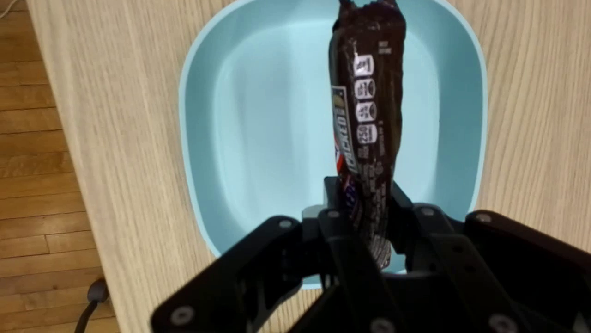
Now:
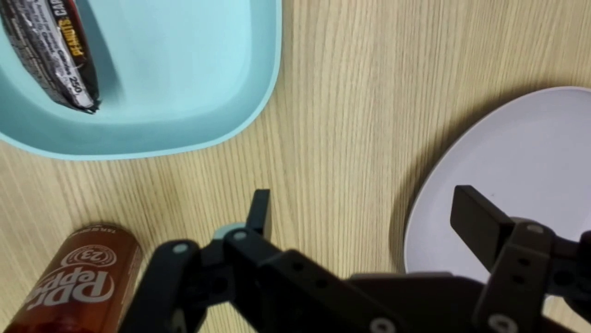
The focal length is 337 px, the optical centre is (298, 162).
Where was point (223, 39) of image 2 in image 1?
[411, 170]
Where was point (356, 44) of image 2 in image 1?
[530, 167]
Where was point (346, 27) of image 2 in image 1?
[522, 153]
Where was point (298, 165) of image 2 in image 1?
hidden
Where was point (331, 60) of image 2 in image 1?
[505, 183]
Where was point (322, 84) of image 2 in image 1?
[495, 204]
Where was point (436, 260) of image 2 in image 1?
out of view
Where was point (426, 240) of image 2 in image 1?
out of view
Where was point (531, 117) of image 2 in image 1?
out of view
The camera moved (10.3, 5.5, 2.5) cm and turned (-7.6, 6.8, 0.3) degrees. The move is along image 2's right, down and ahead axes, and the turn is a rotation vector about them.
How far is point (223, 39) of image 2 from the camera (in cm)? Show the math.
In image 1: (411, 170)
Lens distortion: small
With the camera's turn undone = (411, 170) rotated by (7.6, -6.8, -0.3) degrees = (368, 125)
Disparity in x = 368 - 223 = 145 px
Pixels from centre = 368 - 298 = 70 px
Depth = (focal length · move right - pixels from centre · move ahead) / disparity = (337 · 10.3 - 70 · 2.5) / 145 = (3471.1 - 175) / 145 = 3296.1 / 145 = 22.7 cm
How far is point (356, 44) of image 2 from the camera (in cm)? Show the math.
In image 1: (530, 167)
Lens distortion: small
With the camera's turn undone = (530, 167) rotated by (7.6, -6.8, -0.3) degrees = (476, 122)
Disparity in x = 476 - 356 = 120 px
Pixels from centre = 476 - 298 = 178 px
Depth = (focal length · move right - pixels from centre · move ahead) / disparity = (337 · 10.3 - 178 · 2.5) / 120 = (3471.1 - 445) / 120 = 3026.1 / 120 = 25.2 cm
